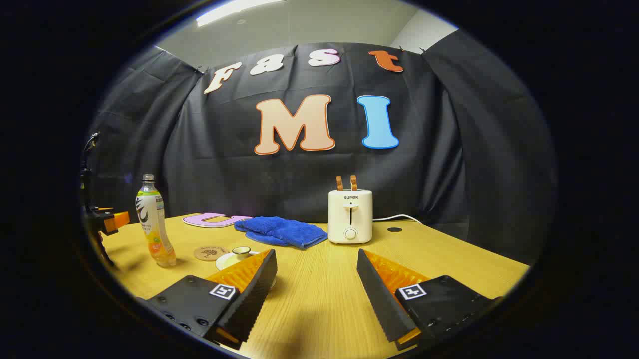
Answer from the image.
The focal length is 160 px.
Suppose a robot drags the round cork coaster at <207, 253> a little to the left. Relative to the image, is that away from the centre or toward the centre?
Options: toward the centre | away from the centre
away from the centre
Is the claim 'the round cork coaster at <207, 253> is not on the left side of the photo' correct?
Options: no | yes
no
